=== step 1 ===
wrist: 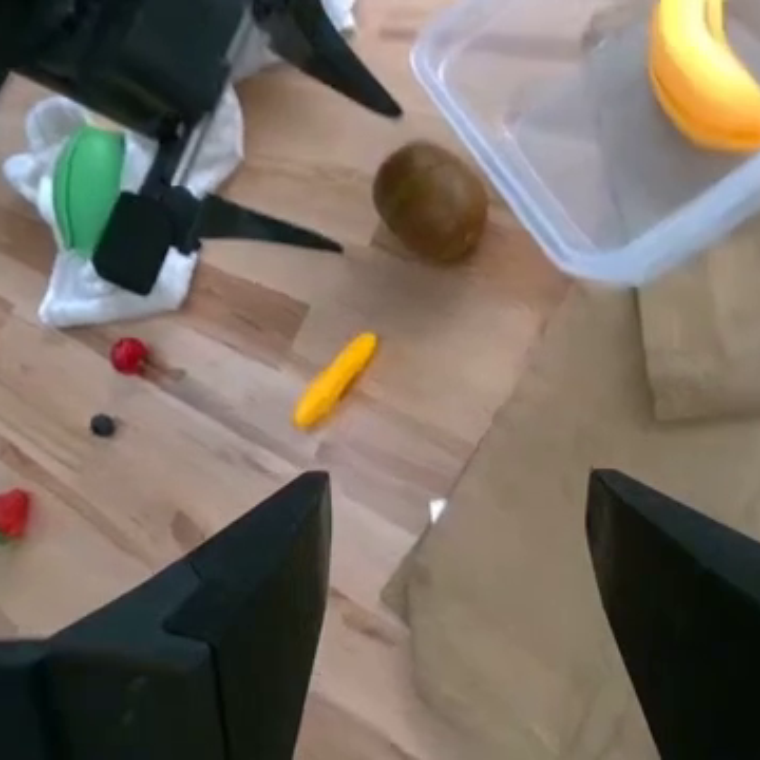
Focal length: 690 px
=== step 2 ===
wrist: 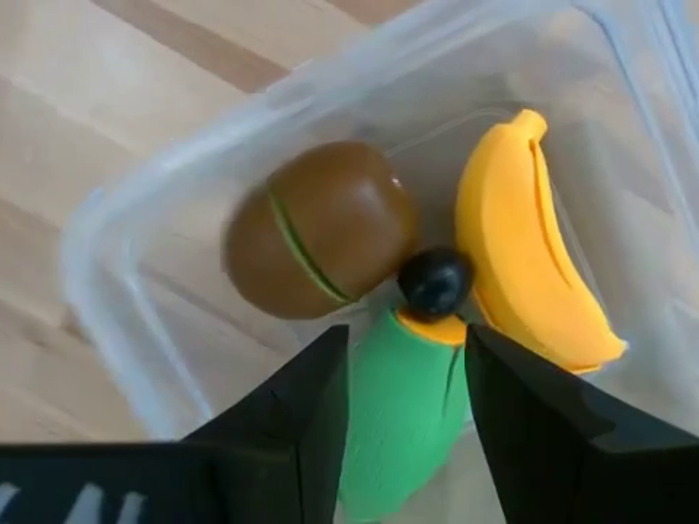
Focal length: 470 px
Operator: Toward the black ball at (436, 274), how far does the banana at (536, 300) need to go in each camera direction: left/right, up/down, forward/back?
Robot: 34 millimetres to the left / 9 millimetres up / 4 millimetres back
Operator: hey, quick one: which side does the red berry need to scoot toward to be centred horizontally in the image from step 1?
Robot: Right
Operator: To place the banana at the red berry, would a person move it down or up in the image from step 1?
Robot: Down
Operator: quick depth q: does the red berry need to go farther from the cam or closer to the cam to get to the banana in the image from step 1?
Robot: Closer
